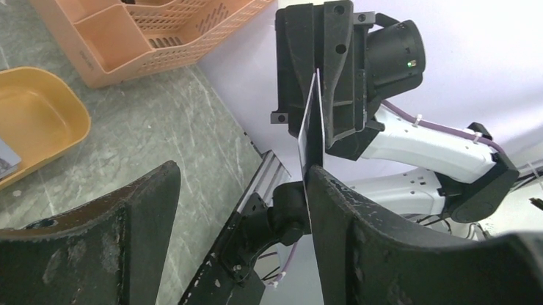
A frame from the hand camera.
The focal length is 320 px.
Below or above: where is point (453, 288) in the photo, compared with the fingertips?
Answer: Below.
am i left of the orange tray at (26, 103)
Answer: No.
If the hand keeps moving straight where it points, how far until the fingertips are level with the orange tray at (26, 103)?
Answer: 0.173 m.
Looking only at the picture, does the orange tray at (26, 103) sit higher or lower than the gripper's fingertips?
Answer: Higher.
